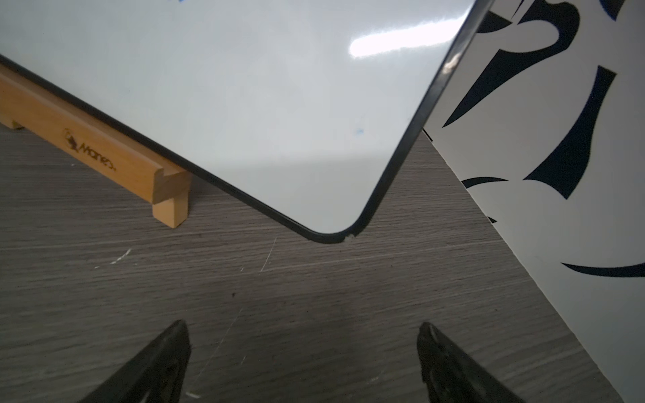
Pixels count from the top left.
How far do the fingertips need to slide left or right to match up with the wooden stand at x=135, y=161 in centimetres? No need to be exact. left: 10cm
If we only count the gripper's forward direction, how far is the wooden stand from the fingertips in centimetres? No need to be exact. 5cm
Based on the wrist camera, what up or down move of the end effector aligns it with the wooden stand in centimetres? No need to be exact. up: 5cm
